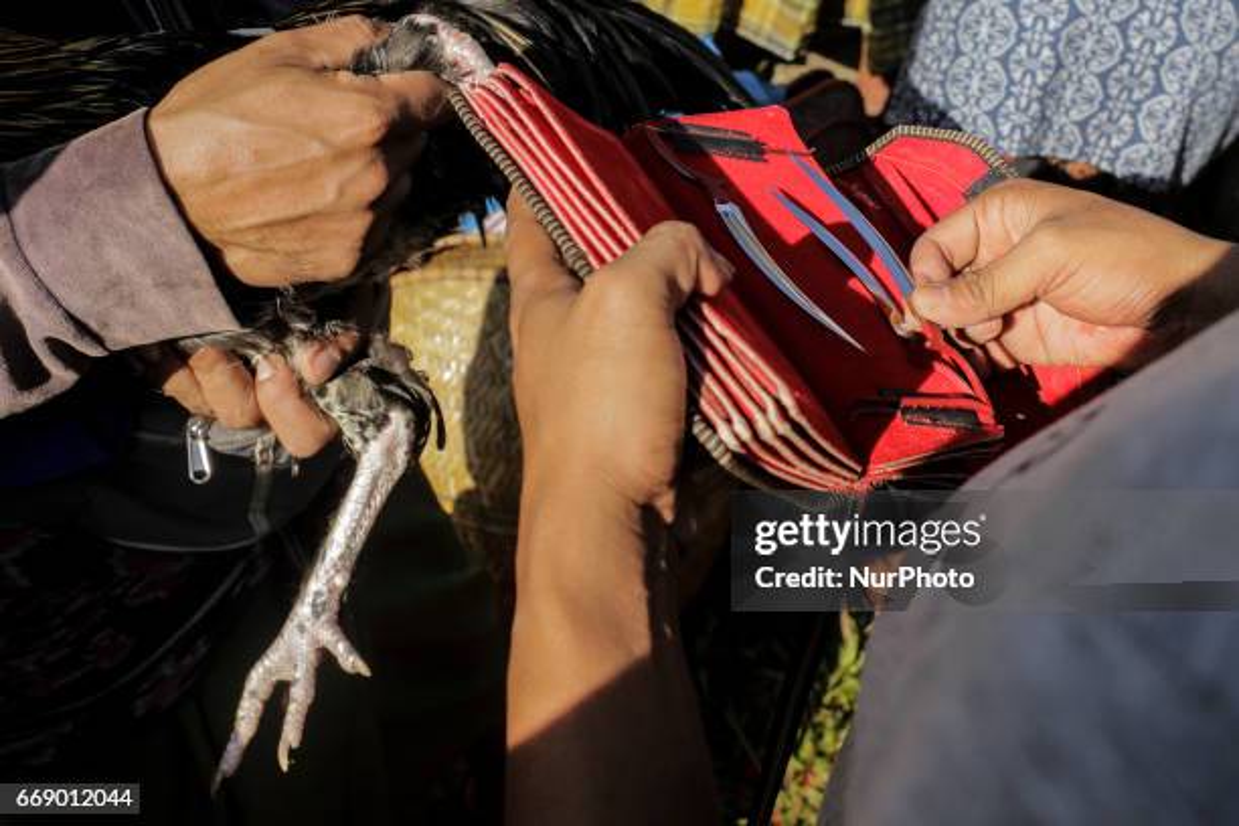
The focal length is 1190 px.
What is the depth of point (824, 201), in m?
0.48
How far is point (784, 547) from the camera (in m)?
0.46
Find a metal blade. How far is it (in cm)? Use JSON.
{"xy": [774, 270], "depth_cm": 43.1}
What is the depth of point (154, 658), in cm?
54.1
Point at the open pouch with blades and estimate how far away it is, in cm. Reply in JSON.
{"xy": [788, 290], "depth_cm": 42.9}
